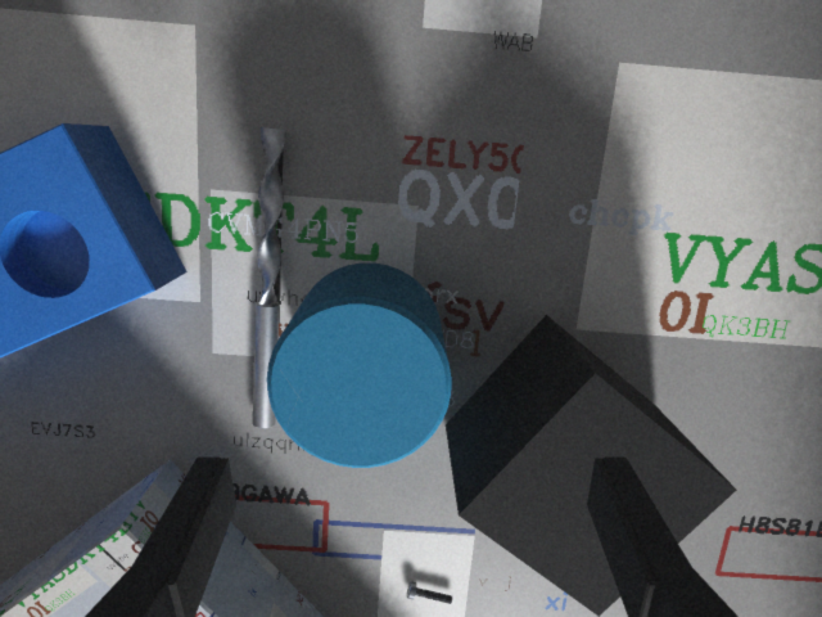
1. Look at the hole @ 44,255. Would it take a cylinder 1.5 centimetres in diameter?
Yes
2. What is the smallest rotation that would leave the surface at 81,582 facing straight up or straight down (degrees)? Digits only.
0
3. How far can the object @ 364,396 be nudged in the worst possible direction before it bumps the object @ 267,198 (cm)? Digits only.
0.5
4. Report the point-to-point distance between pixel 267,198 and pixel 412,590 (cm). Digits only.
14.4
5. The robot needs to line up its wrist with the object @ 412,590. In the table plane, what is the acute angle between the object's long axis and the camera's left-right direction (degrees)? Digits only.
17
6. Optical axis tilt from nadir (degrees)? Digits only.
16
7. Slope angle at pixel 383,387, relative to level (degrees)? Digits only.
0
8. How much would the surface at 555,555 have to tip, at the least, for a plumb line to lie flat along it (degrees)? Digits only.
90
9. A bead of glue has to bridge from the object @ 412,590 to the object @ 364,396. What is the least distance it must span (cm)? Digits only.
7.2
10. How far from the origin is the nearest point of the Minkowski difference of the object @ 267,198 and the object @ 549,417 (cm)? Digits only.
5.6
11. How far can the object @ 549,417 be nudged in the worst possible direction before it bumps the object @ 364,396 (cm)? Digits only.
1.7
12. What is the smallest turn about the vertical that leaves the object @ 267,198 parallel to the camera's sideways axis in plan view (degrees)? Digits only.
84
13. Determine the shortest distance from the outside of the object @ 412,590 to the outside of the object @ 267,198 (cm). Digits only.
7.7
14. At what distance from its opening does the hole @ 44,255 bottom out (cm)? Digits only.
0.9
